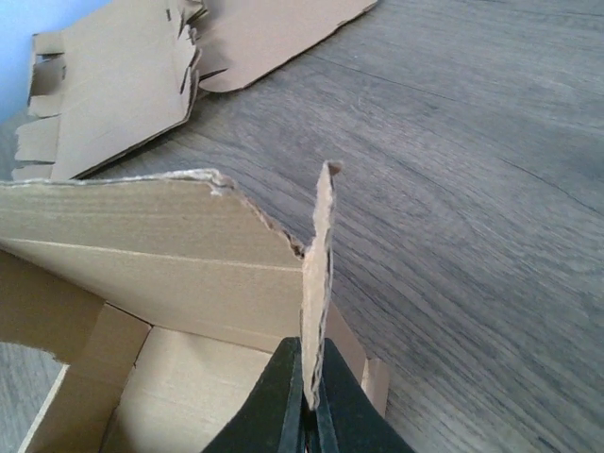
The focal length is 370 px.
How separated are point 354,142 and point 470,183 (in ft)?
0.33

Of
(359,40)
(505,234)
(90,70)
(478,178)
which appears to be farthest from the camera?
(90,70)

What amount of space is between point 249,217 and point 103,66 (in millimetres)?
538

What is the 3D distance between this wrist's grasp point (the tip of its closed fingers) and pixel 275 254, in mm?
28

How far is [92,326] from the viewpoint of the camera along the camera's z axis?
0.718 ft

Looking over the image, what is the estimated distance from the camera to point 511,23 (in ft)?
1.11

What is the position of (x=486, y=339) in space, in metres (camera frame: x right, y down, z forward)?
(0.106, 0.064, 0.209)

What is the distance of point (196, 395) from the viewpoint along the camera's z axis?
0.23 metres

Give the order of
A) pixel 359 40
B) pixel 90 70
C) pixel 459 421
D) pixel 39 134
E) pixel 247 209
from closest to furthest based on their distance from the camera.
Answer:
pixel 247 209 < pixel 459 421 < pixel 359 40 < pixel 39 134 < pixel 90 70

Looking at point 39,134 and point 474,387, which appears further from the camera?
point 39,134

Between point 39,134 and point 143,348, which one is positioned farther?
point 39,134

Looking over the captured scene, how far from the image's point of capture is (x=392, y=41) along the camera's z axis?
37.3 centimetres

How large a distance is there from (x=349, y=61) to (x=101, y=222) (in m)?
0.33

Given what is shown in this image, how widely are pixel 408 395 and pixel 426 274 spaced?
2.96 inches

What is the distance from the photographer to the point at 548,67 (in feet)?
0.98

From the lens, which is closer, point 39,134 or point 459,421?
point 459,421

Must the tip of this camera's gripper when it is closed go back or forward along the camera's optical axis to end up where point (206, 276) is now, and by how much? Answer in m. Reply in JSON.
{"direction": "forward", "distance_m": 0.034}

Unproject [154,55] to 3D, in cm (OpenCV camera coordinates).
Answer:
(-18.8, -22.0, 47.0)

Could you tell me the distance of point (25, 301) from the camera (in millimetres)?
183

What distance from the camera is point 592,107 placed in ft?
0.88

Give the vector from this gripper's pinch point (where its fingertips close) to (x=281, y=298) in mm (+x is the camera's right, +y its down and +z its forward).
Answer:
(-8, -10, 32)

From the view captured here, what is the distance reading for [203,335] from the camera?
24.5cm

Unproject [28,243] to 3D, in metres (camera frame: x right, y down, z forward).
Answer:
(-0.111, 0.007, 0.149)

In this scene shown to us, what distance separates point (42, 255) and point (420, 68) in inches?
12.99

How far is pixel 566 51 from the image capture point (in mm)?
301

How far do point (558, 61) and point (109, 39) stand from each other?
0.55m

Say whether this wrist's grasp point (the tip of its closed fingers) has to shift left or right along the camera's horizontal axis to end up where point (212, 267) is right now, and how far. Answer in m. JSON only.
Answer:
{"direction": "left", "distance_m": 0.030}
